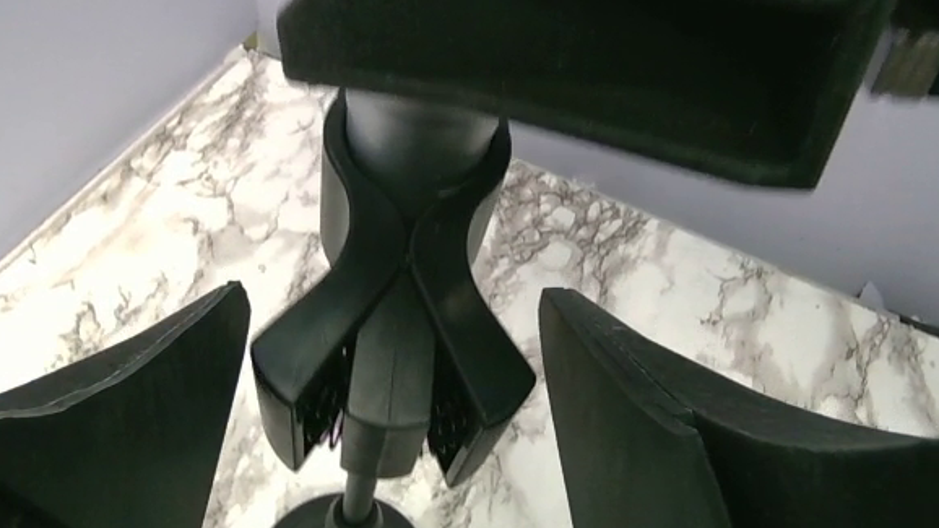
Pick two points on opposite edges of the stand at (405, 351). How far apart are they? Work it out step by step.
True size ~ 5.0 cm
Endpoints: (252, 349), (520, 354)
Size in the image = sqrt((520 - 252)**2 + (354 - 349)**2) = 268 px
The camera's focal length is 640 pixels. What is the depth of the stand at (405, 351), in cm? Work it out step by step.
Distance = focal length * true size / size in the image = 640 * 5.0 / 268 = 11.9 cm
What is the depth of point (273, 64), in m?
0.66
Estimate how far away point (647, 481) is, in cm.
8.5
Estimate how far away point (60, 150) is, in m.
0.51
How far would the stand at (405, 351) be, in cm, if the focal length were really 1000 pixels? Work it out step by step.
Distance = focal length * true size / size in the image = 1000 * 5.0 / 268 = 18.7 cm
